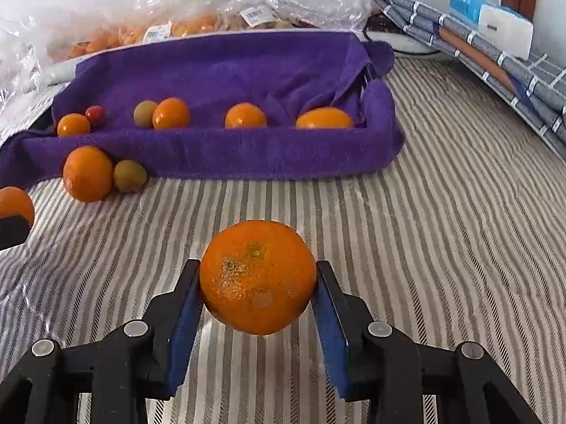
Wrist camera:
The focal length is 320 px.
If your eyes travel down the frame, which of the large orange at (x=258, y=270) or the smooth orange at (x=86, y=170) is the final one they meet? -> The large orange.
Suppose the smooth orange at (x=86, y=170) leans over sideways onto the large orange at (x=258, y=270). Which side of the smooth orange at (x=86, y=170) should be propped, right or left, camera's view? -> Right.
Suppose the picture is shown in a mirror. Does the smooth orange at (x=86, y=170) then appear on the left? -> No.
In image coordinates where y increases downward, which object has the smaller y value: the smooth orange at (x=86, y=170) or the large orange at (x=258, y=270)? -> The smooth orange.
In a nearest-first ordering of the large orange at (x=258, y=270) and the smooth orange at (x=86, y=170) by distance from the camera, would placing the smooth orange at (x=86, y=170) second be wrong or correct? -> Correct.
